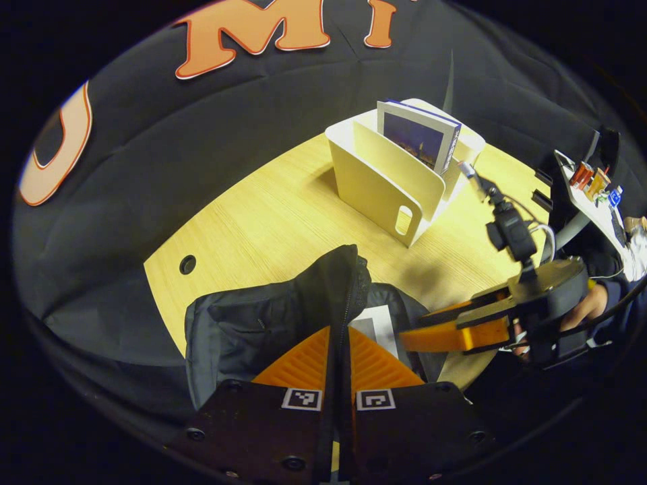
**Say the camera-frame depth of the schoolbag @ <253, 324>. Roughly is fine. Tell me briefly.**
The schoolbag @ <253, 324> sits about 0.32 m away.

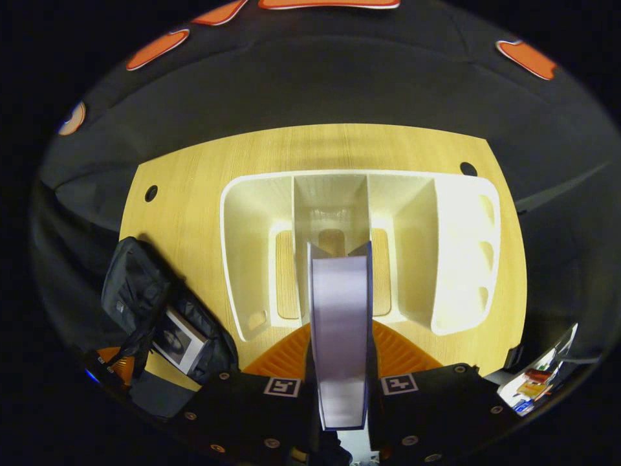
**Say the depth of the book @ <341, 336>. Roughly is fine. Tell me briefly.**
The book @ <341, 336> sits about 0.11 m away.

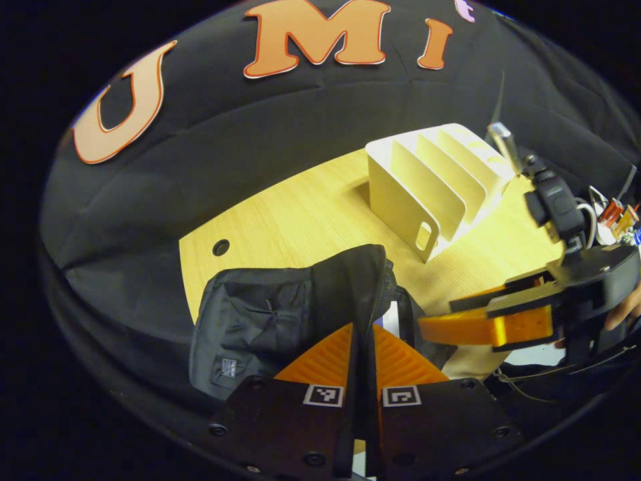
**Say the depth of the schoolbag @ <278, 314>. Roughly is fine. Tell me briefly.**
The schoolbag @ <278, 314> sits about 0.34 m away.

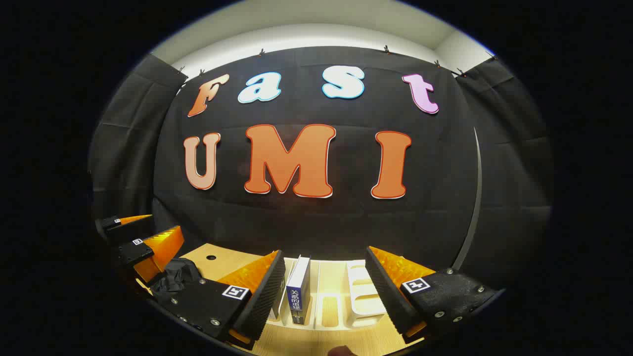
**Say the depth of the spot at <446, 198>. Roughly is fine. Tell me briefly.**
The spot at <446, 198> sits about 0.55 m away.

